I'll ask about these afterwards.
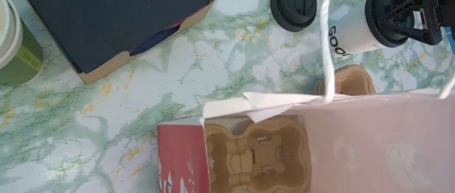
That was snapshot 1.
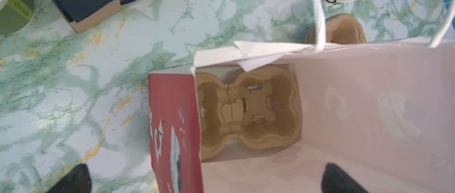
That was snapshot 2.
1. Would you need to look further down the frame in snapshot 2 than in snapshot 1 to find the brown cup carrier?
no
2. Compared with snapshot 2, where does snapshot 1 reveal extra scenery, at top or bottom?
top
